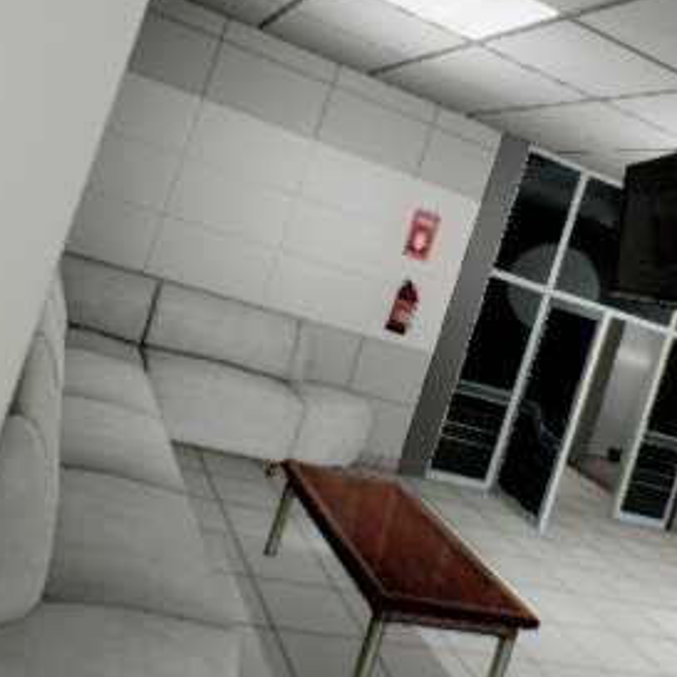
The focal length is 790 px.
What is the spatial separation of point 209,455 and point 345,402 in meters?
1.12

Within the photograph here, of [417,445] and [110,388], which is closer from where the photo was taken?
[110,388]

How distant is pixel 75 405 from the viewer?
13.8ft

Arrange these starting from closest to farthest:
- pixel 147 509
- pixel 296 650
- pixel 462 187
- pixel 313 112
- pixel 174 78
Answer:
pixel 147 509 → pixel 296 650 → pixel 174 78 → pixel 313 112 → pixel 462 187

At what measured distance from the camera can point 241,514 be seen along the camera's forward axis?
5295 millimetres

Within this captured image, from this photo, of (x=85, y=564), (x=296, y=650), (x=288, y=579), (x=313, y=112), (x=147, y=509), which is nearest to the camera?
(x=85, y=564)

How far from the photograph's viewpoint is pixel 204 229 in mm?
6521

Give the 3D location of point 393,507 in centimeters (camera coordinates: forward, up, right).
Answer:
(456, -89, 32)

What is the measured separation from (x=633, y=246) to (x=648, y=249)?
235 mm

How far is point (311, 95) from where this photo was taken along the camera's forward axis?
6.54 metres

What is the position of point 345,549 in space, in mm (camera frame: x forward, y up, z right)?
(3737, -909, 46)

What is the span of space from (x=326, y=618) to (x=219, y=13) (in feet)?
14.8

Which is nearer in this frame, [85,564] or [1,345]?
[1,345]

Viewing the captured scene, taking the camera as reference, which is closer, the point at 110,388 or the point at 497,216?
the point at 110,388

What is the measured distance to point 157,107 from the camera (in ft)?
20.3

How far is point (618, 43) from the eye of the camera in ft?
13.0

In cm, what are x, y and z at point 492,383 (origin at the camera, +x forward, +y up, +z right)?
(772, -38, 150)

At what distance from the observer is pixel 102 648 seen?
2208mm

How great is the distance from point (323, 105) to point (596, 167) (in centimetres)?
274

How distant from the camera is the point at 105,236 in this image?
6.30m

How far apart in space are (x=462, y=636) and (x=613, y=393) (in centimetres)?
831

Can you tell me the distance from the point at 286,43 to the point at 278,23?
0.53m

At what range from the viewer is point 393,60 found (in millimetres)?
5842
